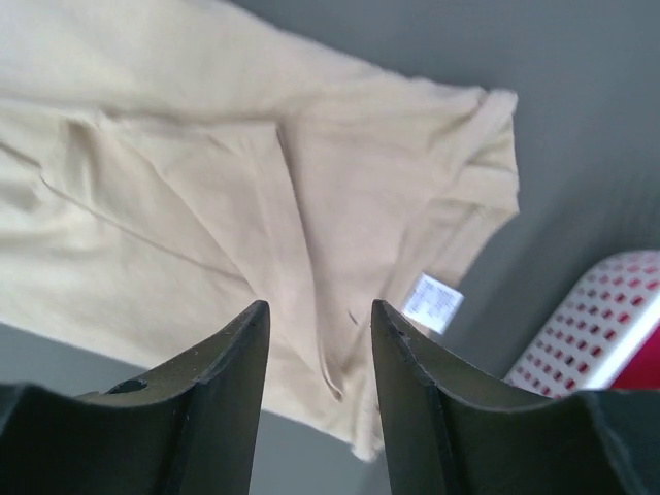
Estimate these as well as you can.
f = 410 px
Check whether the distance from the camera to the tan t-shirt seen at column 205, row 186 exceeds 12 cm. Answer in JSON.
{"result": true}
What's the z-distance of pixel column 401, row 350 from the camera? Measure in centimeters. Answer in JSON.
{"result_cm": 9.5}
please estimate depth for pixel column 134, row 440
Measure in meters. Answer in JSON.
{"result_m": 0.049}
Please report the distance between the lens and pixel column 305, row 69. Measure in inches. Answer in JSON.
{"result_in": 9.4}
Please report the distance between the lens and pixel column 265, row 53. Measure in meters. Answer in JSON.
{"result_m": 0.234}
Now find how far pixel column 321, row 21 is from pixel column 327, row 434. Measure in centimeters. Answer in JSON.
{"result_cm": 27.6}
